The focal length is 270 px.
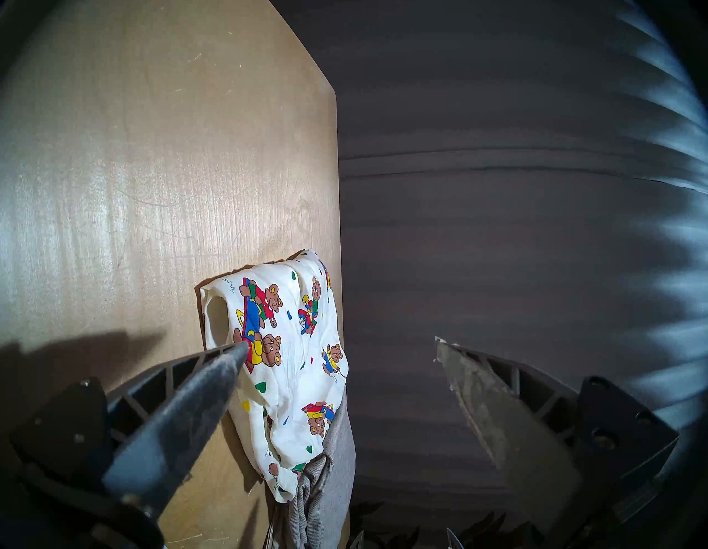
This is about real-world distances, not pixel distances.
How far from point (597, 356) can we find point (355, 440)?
1.108 metres

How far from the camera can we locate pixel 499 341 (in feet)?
3.236

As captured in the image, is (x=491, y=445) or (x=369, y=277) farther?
(x=369, y=277)

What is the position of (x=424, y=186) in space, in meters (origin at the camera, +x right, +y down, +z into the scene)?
(0.280, -0.319, 0.976)

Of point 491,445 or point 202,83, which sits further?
point 202,83

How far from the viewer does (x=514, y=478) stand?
62 mm

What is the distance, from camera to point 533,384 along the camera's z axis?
0.070 meters

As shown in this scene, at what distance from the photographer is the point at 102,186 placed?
0.424 feet

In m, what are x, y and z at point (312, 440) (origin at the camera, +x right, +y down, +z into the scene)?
(-0.039, 0.183, 0.280)

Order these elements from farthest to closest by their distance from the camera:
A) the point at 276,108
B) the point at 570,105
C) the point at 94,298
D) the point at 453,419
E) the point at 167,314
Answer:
the point at 453,419
the point at 570,105
the point at 276,108
the point at 167,314
the point at 94,298

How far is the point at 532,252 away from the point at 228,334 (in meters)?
1.048

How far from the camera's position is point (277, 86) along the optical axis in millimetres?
308

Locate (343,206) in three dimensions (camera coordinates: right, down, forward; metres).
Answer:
(-0.021, -0.263, 1.061)

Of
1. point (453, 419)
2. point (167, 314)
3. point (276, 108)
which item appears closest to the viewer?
point (167, 314)

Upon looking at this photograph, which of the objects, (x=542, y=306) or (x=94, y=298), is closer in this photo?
(x=94, y=298)

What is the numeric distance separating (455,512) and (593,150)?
1738mm

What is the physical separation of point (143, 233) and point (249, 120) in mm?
170

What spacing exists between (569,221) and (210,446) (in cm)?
117.7

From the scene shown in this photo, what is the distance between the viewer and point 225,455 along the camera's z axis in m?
0.230

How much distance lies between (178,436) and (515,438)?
92mm

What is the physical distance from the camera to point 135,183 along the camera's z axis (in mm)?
151

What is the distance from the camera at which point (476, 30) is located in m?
0.813

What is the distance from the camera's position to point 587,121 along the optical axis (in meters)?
0.781
